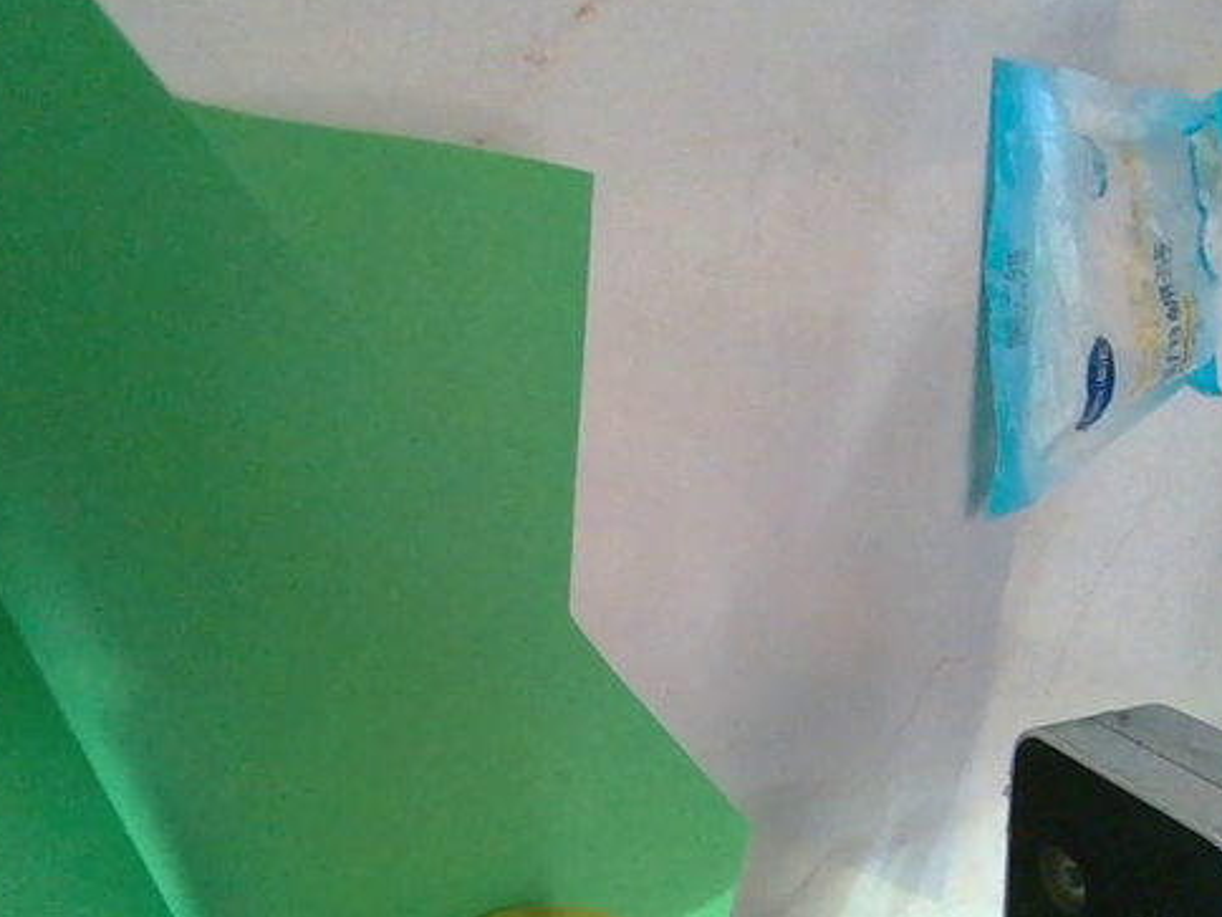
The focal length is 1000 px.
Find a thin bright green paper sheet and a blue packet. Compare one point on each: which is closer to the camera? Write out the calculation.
Thin bright green paper sheet: pixel (228, 372), depth ≈ 6.8 cm
Blue packet: pixel (1102, 170), depth ≈ 23.2 cm
Comparison: 6.8 < 23.2
Closer to the camera: thin bright green paper sheet
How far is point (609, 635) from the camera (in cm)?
12.9
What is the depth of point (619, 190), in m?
0.115
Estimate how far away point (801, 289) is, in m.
0.150
